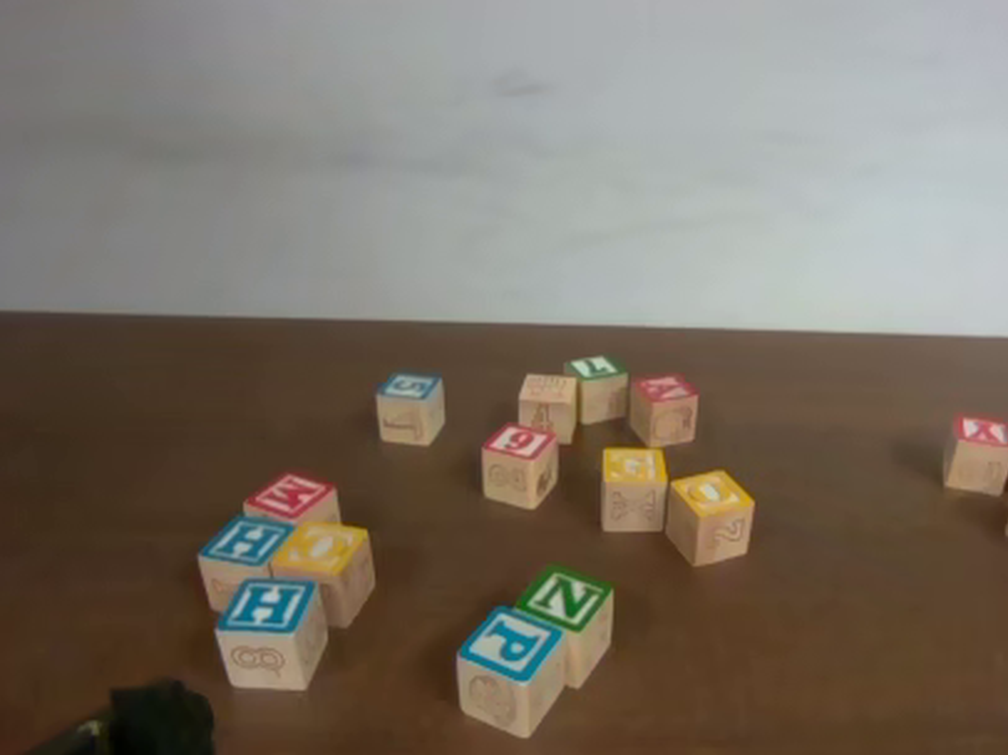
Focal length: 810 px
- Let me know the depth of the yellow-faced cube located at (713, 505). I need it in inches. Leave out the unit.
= 14.8
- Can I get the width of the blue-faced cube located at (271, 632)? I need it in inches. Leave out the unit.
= 1.6
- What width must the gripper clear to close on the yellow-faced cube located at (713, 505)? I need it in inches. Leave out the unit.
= 1.7
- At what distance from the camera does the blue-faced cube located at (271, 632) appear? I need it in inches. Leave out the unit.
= 11.6
